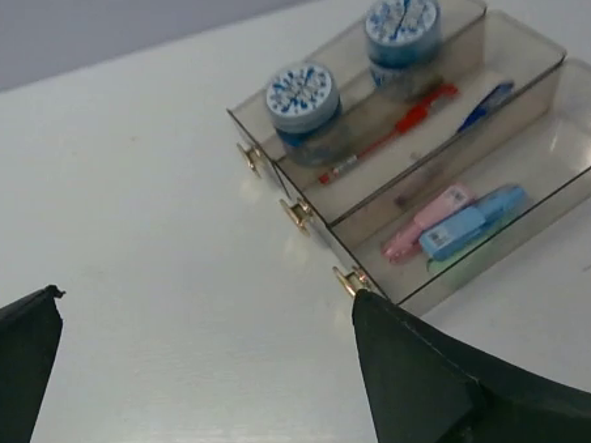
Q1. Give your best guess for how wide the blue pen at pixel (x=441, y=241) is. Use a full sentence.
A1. The real width of the blue pen at pixel (x=441, y=241) is roughly 2.5cm.

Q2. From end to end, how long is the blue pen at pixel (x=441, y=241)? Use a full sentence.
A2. The longest measurement of the blue pen at pixel (x=441, y=241) is around 8.8cm.

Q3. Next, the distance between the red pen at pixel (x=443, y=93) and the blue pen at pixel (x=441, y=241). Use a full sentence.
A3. The distance of the red pen at pixel (x=443, y=93) from the blue pen at pixel (x=441, y=241) is about 16.0cm.

